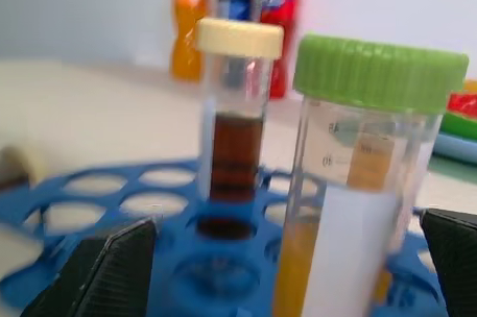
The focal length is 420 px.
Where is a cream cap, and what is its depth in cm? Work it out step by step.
Position in the image: (244, 40)
Edges: (197, 34), (282, 43)
Size in the image = sqrt((282 - 197)^2 + (43 - 34)^2) = 85 px
Physical size: about 3.5 cm
Depth = focal length * physical size / size in the image = 420 * 3.5 / 85 = 17.3 cm
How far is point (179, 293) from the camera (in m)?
0.128
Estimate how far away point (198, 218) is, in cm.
17.9
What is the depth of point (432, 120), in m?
0.087
